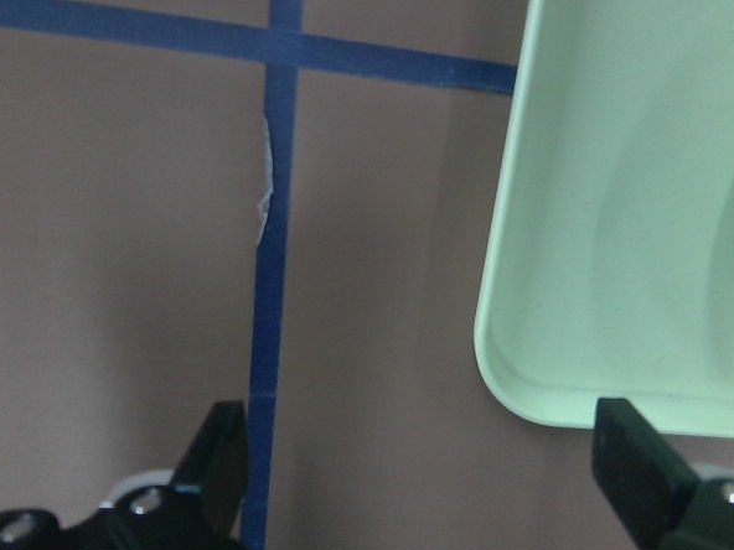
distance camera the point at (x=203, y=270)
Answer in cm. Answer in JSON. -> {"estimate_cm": 19.6}
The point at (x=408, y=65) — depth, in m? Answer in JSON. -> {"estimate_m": 0.184}
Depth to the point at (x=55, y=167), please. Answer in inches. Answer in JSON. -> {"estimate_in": 7.3}
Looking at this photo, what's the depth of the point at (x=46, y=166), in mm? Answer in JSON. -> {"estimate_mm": 184}
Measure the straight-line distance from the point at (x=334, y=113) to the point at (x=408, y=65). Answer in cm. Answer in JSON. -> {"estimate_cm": 2.8}
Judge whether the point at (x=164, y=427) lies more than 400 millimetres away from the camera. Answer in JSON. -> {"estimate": false}
